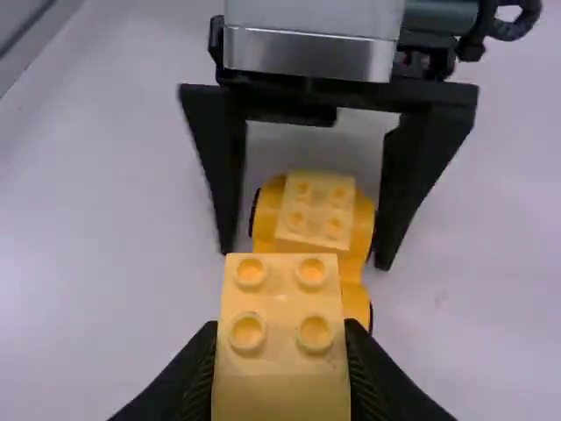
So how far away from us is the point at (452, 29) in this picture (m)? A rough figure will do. 0.13
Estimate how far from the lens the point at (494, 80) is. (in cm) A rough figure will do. 26
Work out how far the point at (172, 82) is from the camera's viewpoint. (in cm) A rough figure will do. 25
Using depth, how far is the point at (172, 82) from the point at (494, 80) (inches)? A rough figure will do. 10
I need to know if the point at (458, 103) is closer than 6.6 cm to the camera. no
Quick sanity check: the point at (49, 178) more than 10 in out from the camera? no
